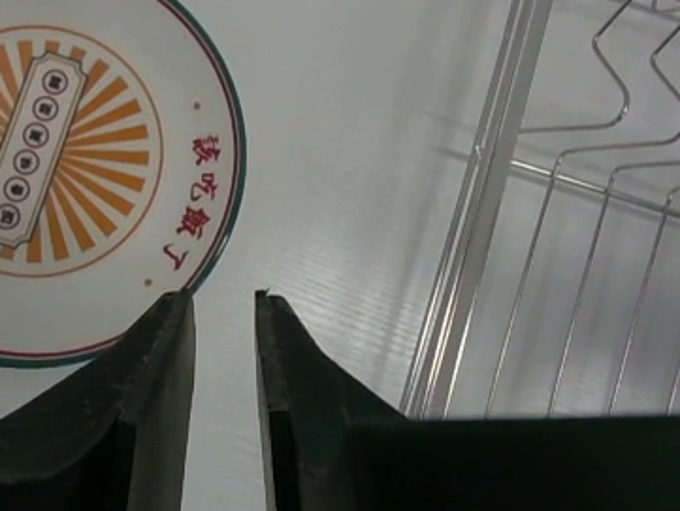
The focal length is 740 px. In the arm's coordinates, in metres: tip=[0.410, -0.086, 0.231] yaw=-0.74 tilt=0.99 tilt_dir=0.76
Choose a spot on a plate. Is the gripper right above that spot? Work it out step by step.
Plate: pixel (31, 155)
Going straight down, the gripper lands at: (190, 306)
Error right in the image ≈ -0.077 m
Error up in the image ≈ 0.074 m
Image right, in the arm's axes = (cos(yaw), sin(yaw)) = (cos(-0.74), sin(-0.74)) = (0.738, -0.674)
Image up, in the arm's axes = (-sin(yaw), cos(yaw)) = (0.674, 0.738)
Move = error right · image right + error up · image up = -0.077 · (0.738, -0.674) + 0.074 · (0.674, 0.738) = (-0.007, 0.107) m
Target = tip + move = (0.410, -0.086) + (-0.007, 0.107) = (0.403, 0.021) m
Distance to move = √((-0.007)² + 0.107²) = 0.107 m
Lined up (within 0.02 m)? 0.107 ≥ 0.02, so no
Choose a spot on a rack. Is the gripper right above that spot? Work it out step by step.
Rack: pixel (647, 253)
Going straight down, the gripper lands at: (190, 306)
Error right in the image ≈ 0.235 m
Error up in the image ≈ 0.025 m
Image right, in the arm's axes = (cos(yaw), sin(yaw)) = (cos(-0.74), sin(-0.74)) = (0.738, -0.674)
Image up, in the arm's axes = (-sin(yaw), cos(yaw)) = (0.674, 0.738)
Move = error right · image right + error up · image up = 0.235 · (0.738, -0.674) + 0.025 · (0.674, 0.738) = (0.190, -0.140) m
Target = tip + move = (0.410, -0.086) + (0.190, -0.140) = (0.600, -0.226) m
Distance to move = √(0.190² + (-0.140)²) = 0.236 m
Lined up (within 0.02 m)? 0.236 ≥ 0.02, so no
